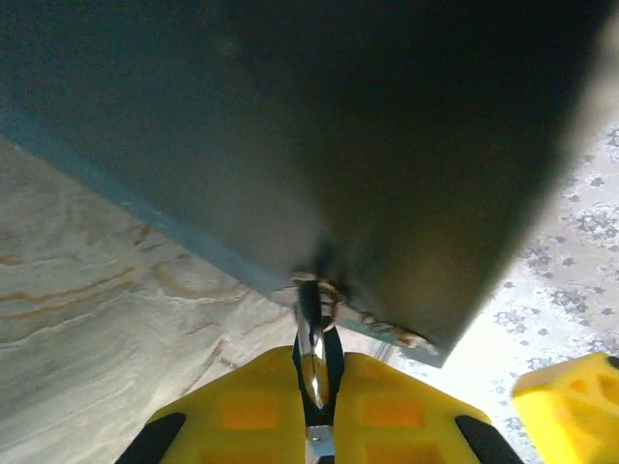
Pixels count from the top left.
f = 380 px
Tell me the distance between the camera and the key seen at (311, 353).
7.9 centimeters

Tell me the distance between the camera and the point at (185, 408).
6.5 centimeters

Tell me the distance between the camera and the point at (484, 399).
61.0 centimeters

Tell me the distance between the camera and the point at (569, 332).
56.3 centimeters

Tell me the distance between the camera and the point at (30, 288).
7.2 centimeters

